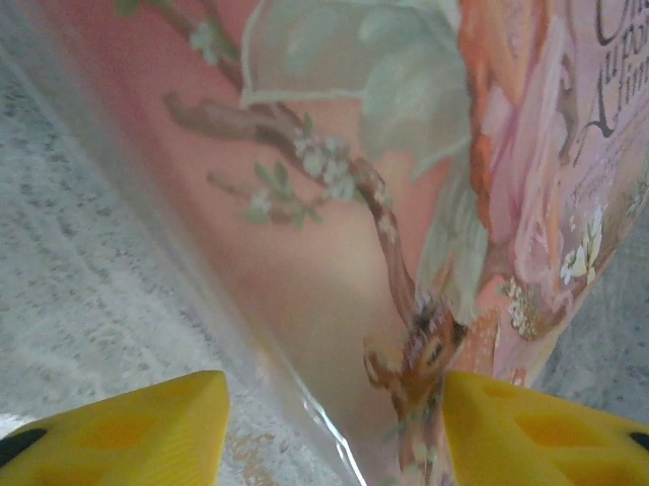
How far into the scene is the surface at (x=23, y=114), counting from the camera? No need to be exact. approx. 4 in
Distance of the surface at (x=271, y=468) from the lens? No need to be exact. approx. 7 in
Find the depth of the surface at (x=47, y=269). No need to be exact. approx. 4 in
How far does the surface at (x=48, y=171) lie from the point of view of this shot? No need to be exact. approx. 4 in
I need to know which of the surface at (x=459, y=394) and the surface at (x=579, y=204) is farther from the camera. the surface at (x=579, y=204)
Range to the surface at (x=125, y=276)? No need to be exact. approx. 5 in
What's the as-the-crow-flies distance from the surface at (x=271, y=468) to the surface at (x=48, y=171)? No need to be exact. approx. 6 in
